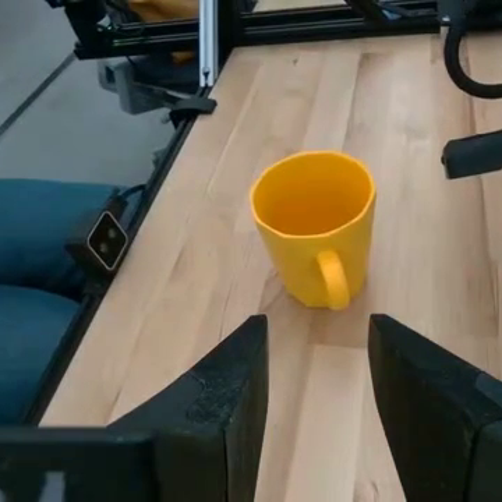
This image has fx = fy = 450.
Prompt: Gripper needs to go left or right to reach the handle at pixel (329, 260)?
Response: right

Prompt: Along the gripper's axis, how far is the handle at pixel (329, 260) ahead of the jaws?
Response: 18.2 cm

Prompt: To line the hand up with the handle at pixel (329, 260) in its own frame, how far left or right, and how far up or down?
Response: 2.2 cm right and 5.1 cm down

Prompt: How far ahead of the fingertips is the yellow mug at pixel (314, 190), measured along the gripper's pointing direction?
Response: 26.1 cm

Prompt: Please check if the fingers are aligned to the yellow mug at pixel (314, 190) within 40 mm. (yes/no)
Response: yes

